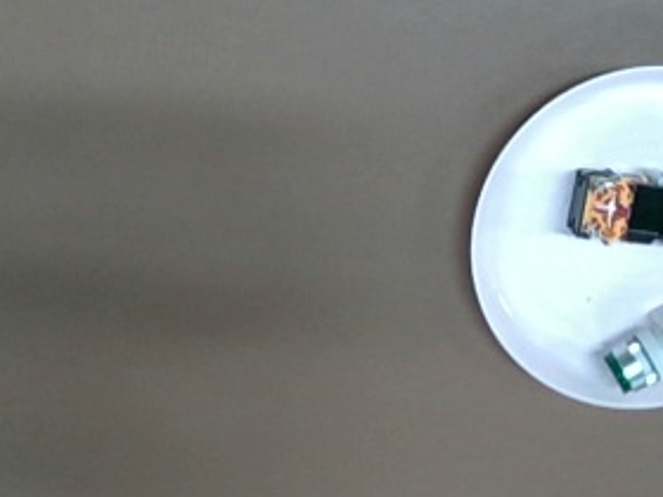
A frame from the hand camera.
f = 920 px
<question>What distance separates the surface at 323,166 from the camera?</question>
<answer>~48.7 centimeters.</answer>
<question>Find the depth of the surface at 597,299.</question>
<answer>~49.9 centimeters.</answer>
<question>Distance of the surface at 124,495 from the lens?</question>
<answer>~53.8 centimeters.</answer>
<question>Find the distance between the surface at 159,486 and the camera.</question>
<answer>~53.7 centimeters.</answer>
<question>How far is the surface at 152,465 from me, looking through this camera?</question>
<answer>~53.3 centimeters.</answer>
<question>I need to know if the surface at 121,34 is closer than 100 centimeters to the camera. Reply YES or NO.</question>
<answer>YES.</answer>
